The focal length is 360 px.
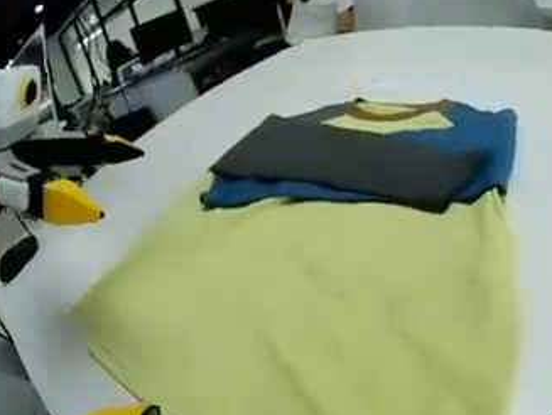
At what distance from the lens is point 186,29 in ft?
9.346

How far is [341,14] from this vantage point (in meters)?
1.934

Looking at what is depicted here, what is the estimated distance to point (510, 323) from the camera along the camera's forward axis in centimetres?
15.1

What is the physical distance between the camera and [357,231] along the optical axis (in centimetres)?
25.7

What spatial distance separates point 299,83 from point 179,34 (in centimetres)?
265.6

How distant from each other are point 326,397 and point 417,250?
0.114 metres

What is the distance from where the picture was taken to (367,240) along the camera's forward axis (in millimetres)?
247

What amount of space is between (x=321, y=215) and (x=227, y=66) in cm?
223.4

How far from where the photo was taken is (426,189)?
0.263m

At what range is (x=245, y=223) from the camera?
0.319 metres

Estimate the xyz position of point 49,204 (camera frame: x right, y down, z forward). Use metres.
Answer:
(-0.157, -0.007, 0.210)

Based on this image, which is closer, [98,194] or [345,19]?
[98,194]

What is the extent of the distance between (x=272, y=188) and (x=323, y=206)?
0.066 meters

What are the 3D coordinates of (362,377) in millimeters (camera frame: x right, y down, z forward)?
(42, 87, 164)

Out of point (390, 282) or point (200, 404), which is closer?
point (200, 404)

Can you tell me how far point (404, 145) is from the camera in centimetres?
33.2

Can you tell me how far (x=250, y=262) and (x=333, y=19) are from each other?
6.944ft

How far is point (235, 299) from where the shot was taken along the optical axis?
0.245 meters

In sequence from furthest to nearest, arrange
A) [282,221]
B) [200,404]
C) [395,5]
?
[395,5] → [282,221] → [200,404]

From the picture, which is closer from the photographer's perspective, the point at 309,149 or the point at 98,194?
the point at 309,149

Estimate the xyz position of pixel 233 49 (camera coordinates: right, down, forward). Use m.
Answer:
(-0.326, -1.074, 2.267)

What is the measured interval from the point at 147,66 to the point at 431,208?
2887 millimetres

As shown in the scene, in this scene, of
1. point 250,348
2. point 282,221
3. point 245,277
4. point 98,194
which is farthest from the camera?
point 98,194
